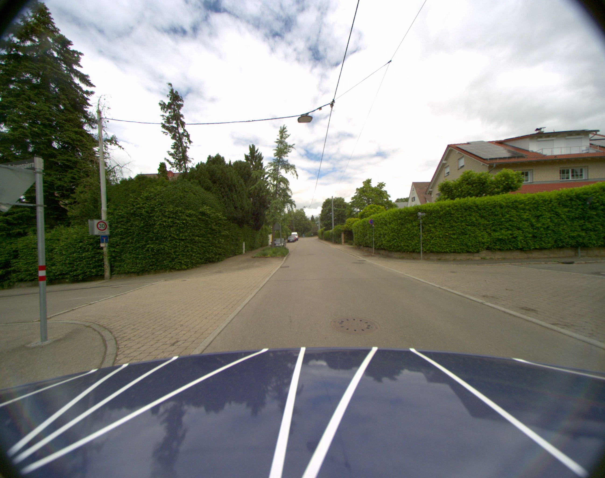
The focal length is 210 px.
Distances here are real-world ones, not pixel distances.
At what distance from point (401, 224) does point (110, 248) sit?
57.5 feet

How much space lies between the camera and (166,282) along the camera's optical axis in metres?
10.6

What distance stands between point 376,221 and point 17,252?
74.0ft

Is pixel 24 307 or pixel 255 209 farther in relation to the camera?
pixel 255 209

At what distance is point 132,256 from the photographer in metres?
12.0

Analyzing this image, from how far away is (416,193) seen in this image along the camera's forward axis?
54.2 meters

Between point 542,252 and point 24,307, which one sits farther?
point 542,252

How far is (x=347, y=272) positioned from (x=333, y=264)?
113 inches

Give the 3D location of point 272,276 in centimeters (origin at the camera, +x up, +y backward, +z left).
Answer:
(-160, -965, 142)

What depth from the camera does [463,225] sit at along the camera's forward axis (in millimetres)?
11383

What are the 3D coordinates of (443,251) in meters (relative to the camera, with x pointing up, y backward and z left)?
(-0.59, -11.95, -7.84)

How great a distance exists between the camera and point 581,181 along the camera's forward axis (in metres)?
18.9

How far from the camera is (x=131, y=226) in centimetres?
1190

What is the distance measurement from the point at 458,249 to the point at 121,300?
15.5 m

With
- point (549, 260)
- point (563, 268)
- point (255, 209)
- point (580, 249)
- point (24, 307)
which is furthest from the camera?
point (255, 209)

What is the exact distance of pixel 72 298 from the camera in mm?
8853

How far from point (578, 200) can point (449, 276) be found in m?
8.92

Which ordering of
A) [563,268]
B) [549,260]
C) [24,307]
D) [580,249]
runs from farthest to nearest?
[580,249]
[549,260]
[563,268]
[24,307]

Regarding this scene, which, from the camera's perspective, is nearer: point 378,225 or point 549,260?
point 549,260

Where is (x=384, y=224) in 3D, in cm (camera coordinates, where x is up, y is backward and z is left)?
(122, -1502, -570)

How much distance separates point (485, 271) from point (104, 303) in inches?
574

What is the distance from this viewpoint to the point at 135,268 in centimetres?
1208

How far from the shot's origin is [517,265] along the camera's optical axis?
31.7ft
